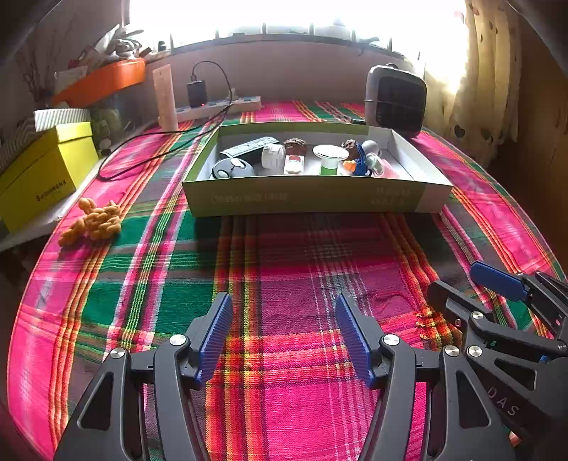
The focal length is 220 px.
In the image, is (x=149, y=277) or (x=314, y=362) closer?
(x=314, y=362)

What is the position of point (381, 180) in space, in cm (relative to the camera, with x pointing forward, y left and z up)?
(15.5, -7.6, 4.7)

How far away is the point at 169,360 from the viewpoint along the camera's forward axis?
0.06 metres

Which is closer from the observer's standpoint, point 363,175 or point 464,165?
point 363,175

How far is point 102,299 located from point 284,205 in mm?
164

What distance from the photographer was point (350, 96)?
562 millimetres

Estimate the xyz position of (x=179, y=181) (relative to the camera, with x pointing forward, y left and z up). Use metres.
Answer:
(0.222, 0.118, 0.068)

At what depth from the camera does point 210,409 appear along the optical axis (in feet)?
0.27

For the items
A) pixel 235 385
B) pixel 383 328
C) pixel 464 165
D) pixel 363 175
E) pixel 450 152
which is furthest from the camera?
pixel 450 152

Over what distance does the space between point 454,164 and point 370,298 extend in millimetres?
339

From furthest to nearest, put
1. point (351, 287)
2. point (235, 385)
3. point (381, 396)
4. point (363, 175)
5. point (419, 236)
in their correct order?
point (363, 175) → point (419, 236) → point (351, 287) → point (235, 385) → point (381, 396)

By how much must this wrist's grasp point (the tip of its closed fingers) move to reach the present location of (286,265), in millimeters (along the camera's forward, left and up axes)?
(14, -2, 19)

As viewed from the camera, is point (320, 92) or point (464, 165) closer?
point (464, 165)

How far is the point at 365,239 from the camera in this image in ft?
0.52

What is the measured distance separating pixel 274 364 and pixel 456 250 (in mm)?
176

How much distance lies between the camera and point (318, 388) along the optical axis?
91 mm

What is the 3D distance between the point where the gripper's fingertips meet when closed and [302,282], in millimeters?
16

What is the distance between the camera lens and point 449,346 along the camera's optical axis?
0.06 m

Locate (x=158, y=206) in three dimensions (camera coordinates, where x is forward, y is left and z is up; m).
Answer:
(0.191, 0.125, 0.034)

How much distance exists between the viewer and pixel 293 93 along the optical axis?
0.54 metres

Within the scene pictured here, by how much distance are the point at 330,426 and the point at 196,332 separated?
7.8cm

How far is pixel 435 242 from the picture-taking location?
15.7 cm

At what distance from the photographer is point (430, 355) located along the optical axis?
6.4 centimetres

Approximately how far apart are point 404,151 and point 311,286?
0.22m

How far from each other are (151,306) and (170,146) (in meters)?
0.28

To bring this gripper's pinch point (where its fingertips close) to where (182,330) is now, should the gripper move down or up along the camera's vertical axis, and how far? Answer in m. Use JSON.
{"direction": "down", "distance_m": 0.018}

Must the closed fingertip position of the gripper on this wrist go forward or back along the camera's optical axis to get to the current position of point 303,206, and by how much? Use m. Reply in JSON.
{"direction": "forward", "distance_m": 0.042}
